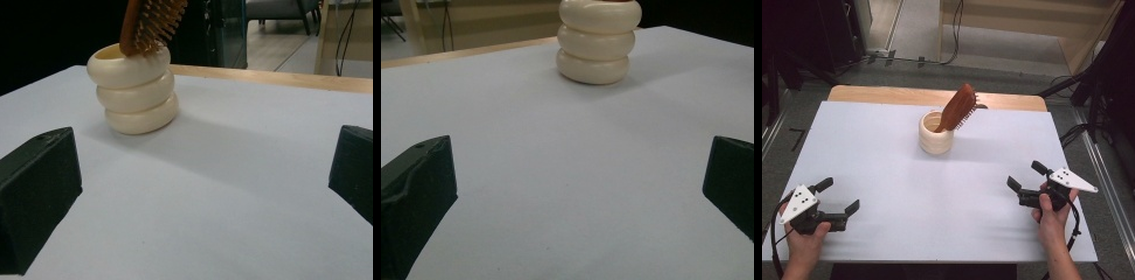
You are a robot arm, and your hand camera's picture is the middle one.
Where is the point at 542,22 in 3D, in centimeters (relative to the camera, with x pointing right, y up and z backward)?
(-16.2, 74.9, -160.6)

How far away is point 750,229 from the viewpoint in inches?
3.01

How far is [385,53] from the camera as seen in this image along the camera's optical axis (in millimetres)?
2406

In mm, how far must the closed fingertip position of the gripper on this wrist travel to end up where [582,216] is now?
77

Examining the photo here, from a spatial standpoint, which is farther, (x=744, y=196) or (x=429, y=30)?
(x=429, y=30)

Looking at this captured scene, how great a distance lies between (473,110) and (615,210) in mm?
182

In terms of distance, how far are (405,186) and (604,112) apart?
0.797ft

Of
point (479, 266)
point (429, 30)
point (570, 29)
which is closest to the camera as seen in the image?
point (479, 266)

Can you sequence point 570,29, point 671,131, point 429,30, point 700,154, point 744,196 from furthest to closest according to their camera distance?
point 429,30
point 570,29
point 671,131
point 700,154
point 744,196

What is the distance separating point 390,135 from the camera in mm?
221

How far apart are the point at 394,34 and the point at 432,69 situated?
3.364 meters

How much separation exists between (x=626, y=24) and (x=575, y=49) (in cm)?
6.7

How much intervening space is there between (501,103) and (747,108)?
0.299 m

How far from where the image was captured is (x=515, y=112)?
27.3 cm

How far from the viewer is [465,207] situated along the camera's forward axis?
0.168 metres

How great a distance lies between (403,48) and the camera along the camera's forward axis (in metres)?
2.525

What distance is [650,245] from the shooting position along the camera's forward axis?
15.8 centimetres

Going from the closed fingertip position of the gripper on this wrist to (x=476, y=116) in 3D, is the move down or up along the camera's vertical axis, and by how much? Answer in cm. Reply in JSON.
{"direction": "up", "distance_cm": 2.6}

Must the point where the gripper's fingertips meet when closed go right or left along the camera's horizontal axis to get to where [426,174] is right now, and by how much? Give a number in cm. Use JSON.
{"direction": "left", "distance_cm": 4.5}

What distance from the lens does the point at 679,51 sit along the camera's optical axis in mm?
495

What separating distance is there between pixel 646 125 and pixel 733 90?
18.3 centimetres

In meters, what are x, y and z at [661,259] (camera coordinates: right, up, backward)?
(0.055, -0.070, -0.152)

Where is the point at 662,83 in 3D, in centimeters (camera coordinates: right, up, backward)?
(13.4, 8.0, -36.8)

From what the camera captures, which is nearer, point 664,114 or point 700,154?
point 700,154

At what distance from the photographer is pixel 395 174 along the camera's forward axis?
6.3cm

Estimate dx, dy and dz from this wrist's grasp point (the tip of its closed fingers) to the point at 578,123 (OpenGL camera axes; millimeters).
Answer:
(8, 20, -153)

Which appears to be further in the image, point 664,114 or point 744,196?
point 664,114
